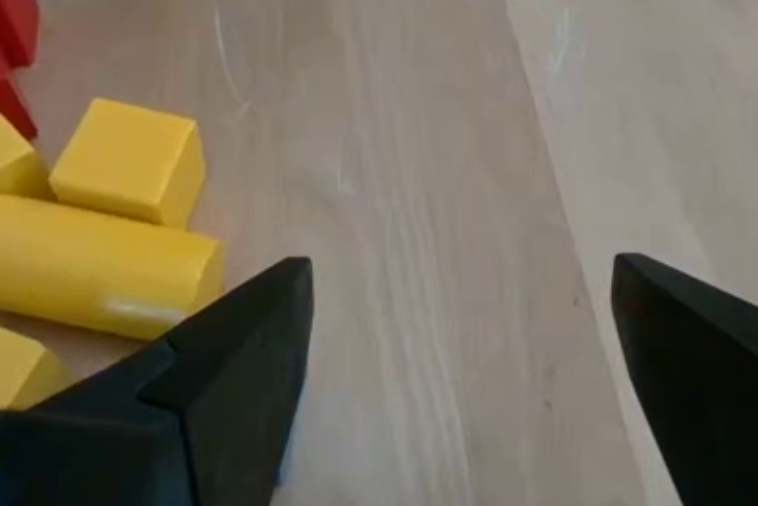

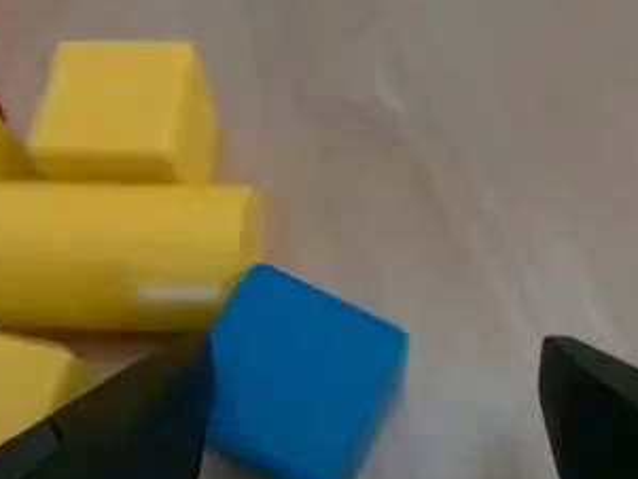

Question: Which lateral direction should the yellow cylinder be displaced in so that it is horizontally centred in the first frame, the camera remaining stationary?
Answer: right

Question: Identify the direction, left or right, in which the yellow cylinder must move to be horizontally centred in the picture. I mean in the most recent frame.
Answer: right

